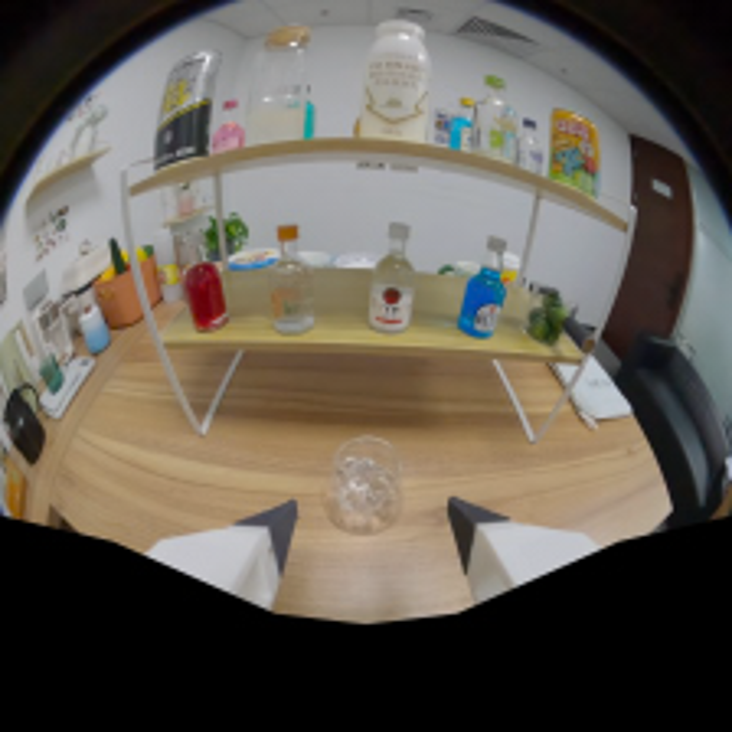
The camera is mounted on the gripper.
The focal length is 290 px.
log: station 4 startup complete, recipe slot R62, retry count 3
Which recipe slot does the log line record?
Recipe slot R62
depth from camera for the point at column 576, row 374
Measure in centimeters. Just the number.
27.1
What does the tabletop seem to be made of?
Wood or wood laminate
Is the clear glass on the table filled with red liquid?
No, the glass has no red liquid in it.
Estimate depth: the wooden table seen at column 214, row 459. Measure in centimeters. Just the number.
31.9
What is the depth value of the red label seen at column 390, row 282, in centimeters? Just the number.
23.2
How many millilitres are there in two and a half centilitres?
There are 25 millilitres in two and a half centilitres.
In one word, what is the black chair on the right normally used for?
Sitting
